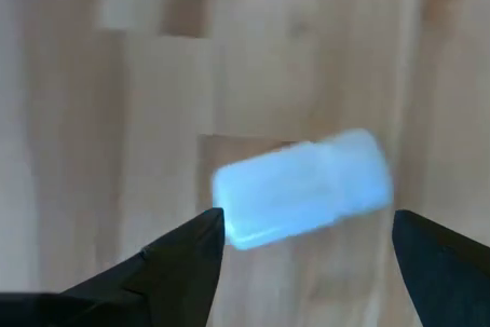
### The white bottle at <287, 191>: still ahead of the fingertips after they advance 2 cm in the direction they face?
yes

